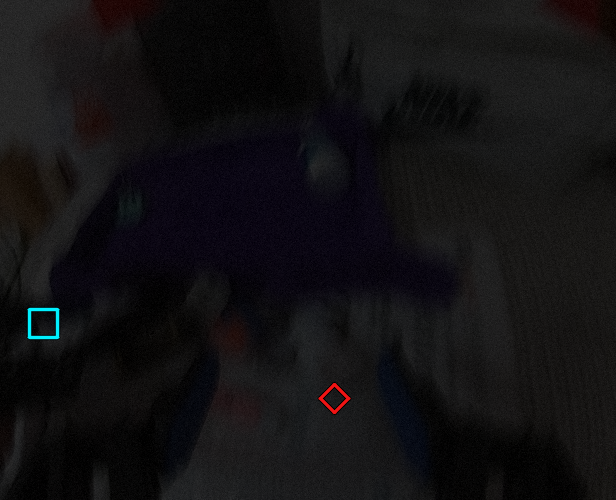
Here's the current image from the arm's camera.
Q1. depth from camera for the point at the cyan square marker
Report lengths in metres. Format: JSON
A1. {"answer_m": 0.186}

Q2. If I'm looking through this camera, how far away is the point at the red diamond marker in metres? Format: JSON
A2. {"answer_m": 0.168}

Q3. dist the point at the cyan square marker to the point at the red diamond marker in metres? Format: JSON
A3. {"answer_m": 0.250}

